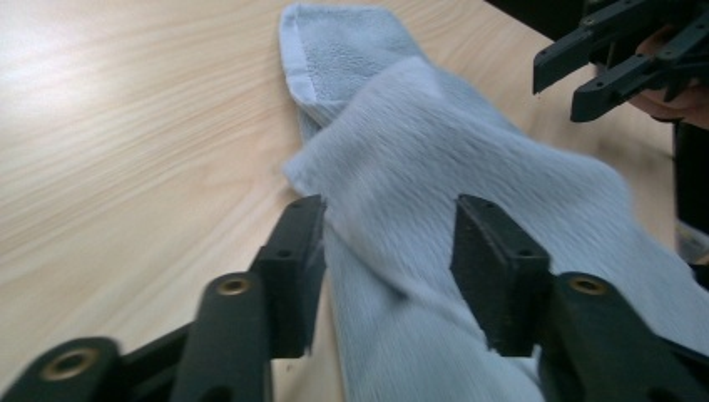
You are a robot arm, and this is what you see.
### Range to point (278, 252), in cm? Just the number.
7.5

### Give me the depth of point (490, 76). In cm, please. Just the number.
34.4

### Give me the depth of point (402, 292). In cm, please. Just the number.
17.4

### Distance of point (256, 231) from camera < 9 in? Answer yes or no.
Yes

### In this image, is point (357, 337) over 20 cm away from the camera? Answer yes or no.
No

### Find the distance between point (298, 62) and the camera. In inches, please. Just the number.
10.2

